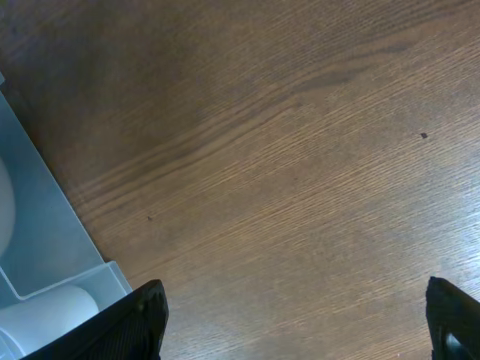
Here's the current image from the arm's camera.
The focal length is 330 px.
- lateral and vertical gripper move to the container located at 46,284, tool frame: left: 26 cm / down: 17 cm
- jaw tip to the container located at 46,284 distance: 36 cm
